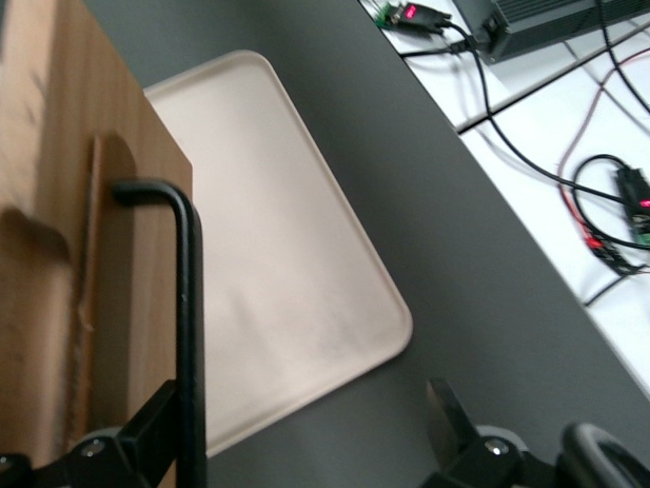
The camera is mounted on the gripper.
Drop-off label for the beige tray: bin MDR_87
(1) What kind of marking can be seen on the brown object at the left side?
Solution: It has a wood grain pattern.
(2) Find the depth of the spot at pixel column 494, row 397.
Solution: 38.8 cm.
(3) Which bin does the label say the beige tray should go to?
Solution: Bin MDR_87
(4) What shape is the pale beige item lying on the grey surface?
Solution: It looks like a flat rectangle with rounded corners.
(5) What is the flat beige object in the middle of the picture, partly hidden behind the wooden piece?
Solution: Tray
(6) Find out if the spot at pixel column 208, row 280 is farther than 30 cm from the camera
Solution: Yes.
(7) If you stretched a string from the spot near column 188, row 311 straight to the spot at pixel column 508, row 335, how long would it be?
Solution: 35.9 cm.
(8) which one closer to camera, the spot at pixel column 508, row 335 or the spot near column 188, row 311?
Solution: The spot near column 188, row 311.
